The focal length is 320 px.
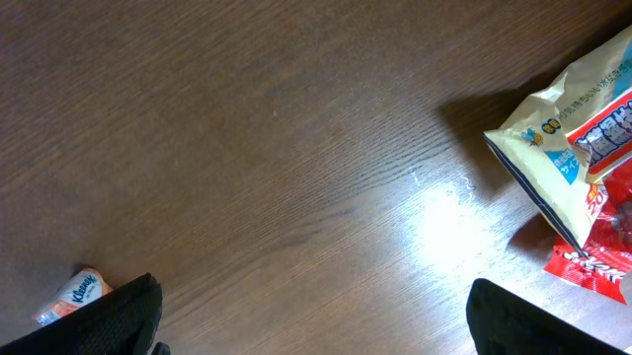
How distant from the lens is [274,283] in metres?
0.311

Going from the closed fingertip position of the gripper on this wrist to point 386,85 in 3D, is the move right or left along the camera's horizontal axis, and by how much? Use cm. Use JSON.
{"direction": "right", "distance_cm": 6.4}

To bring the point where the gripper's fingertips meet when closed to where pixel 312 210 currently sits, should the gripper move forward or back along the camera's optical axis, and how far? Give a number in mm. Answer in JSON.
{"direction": "forward", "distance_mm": 203}

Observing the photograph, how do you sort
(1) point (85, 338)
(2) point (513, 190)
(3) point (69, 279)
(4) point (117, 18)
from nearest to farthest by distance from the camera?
(1) point (85, 338) → (4) point (117, 18) → (3) point (69, 279) → (2) point (513, 190)

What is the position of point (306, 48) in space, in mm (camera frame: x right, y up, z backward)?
(-5, 104, -260)

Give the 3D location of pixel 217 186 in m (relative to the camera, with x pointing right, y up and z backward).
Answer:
(-0.083, -0.009, -0.278)

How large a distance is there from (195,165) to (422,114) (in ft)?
0.671

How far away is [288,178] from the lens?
11.26 inches

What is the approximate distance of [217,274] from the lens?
0.300 meters

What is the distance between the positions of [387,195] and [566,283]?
0.841 feet

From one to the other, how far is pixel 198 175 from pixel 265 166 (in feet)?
0.186

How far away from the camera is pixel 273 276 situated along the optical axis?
30.9 cm

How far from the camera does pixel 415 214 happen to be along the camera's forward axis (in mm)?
314

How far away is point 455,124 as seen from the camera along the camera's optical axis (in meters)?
0.296

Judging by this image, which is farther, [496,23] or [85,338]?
[496,23]

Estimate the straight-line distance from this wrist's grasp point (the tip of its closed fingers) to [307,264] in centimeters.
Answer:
22.2

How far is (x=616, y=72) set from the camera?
27.5 cm

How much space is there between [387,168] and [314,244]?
0.099m

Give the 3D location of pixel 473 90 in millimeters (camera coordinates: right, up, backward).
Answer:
(146, 79, -290)

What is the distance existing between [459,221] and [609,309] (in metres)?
0.254

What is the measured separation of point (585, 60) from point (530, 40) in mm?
55

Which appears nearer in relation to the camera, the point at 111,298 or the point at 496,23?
the point at 111,298

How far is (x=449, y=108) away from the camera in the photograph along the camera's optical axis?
291mm

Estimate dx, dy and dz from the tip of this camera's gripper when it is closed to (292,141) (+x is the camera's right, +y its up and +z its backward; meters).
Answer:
(-0.017, 0.065, -0.183)

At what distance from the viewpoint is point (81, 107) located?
0.247 meters

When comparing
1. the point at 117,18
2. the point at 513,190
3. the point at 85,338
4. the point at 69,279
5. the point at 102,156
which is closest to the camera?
the point at 85,338

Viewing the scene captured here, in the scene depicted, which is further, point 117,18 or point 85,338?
point 117,18
